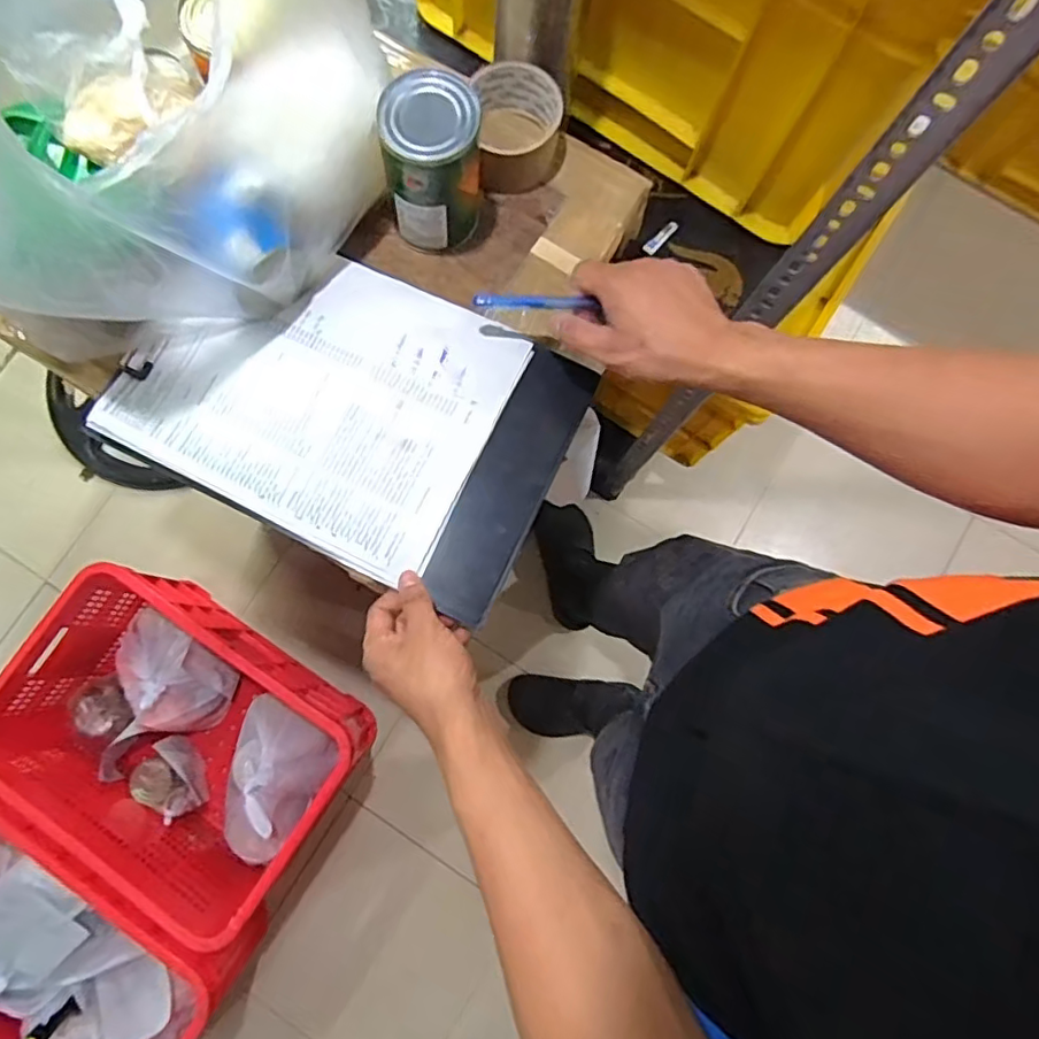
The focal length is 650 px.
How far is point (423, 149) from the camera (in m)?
0.460
